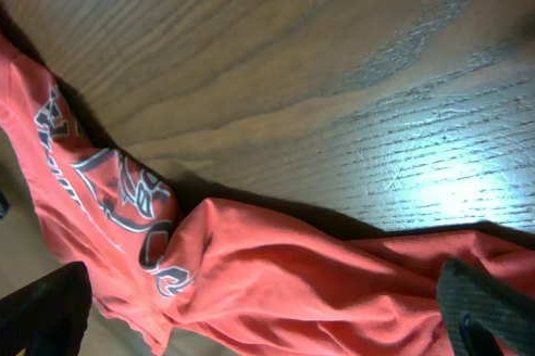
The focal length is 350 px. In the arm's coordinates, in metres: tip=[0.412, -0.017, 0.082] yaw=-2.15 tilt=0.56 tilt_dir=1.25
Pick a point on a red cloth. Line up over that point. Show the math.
Red cloth: at (250, 280)
Where the gripper would land: (367, 141)
Gap right in the picture ~ -0.058 m
Gap up in the picture ~ -0.122 m
Picture right, in the arm's axes = (cos(yaw), sin(yaw)) = (cos(-2.15), sin(-2.15)) = (-0.547, -0.837)
Picture up, in the arm's axes = (-sin(yaw), cos(yaw)) = (0.837, -0.547)
Move = gap right * picture right + gap up * picture up = -0.058 * (-0.547, -0.837) + (-0.122) * (0.837, -0.547) = (-0.070, 0.115) m
New position = tip + move = (0.412, -0.017) + (-0.070, 0.115) = (0.342, 0.098) m
Length of the move = sqrt((-0.070)**2 + 0.115**2) = 0.135 m
Lined up to begin with (within 0.02 m)? 0.135 >= 0.02, so no
